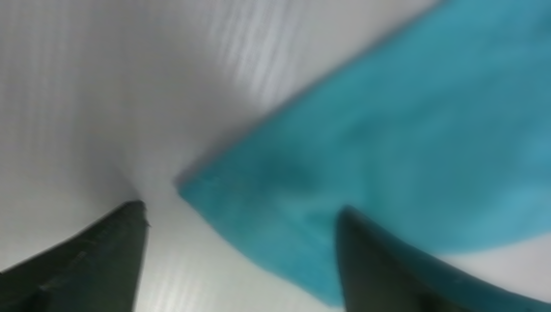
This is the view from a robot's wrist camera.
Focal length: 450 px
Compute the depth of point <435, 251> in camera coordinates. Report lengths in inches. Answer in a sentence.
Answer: It's roughly 7.4 in from the lens.
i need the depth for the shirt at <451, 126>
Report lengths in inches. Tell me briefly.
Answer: About 6.9 in.
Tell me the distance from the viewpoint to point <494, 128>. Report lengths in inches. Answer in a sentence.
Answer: It's about 7.0 in away.
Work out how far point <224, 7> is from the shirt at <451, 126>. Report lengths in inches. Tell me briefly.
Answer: Around 3.9 in, point to point.
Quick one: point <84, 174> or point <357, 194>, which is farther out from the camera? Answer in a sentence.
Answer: Point <357, 194> is the more distant one.
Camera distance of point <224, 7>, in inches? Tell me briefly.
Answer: Close to 5.0 in.
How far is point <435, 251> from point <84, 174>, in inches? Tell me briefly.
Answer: About 5.5 in, straight-line.
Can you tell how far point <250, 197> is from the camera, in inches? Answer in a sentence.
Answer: The depth is 6.4 in.
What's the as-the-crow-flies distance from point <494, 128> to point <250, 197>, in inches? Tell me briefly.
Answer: About 3.8 in apart.
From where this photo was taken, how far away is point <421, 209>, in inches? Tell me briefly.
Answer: About 7.1 in from the camera.
